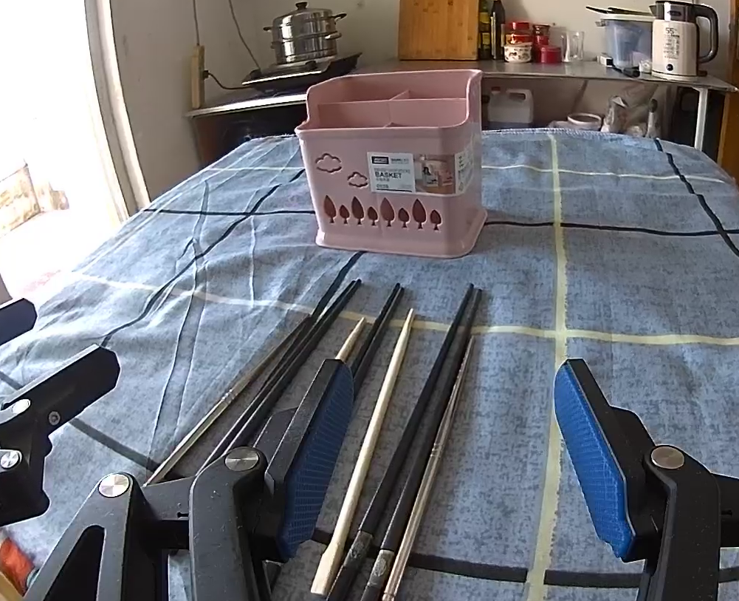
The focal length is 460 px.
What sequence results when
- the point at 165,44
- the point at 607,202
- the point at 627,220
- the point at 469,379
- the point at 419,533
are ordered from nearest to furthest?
1. the point at 419,533
2. the point at 469,379
3. the point at 627,220
4. the point at 607,202
5. the point at 165,44

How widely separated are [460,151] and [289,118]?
1373mm

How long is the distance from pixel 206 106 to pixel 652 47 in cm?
151.2

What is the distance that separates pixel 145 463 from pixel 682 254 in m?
0.417

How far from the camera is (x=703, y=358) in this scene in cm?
21.7

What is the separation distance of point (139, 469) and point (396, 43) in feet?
5.741

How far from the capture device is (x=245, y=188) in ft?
1.919

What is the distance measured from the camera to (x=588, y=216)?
15.11 inches

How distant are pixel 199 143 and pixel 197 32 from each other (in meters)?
0.432

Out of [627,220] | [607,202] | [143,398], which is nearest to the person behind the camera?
[143,398]

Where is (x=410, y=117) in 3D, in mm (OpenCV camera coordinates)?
(32, -153, 359)

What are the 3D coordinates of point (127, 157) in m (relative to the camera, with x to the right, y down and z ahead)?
(-0.863, -0.459, 1.366)

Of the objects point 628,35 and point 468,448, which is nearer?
point 468,448

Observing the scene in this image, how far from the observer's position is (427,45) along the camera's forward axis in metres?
1.483

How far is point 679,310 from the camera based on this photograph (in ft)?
0.834

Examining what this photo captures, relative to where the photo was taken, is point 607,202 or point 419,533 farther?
point 607,202

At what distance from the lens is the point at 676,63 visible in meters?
0.915

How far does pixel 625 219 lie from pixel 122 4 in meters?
1.561

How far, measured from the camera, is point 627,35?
1095 millimetres

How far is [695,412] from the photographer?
0.631 feet

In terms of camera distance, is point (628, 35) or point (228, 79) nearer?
point (628, 35)

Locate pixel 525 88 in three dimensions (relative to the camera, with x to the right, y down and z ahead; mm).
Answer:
(546, -766, 1447)

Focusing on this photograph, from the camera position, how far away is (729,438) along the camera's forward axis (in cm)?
17.1
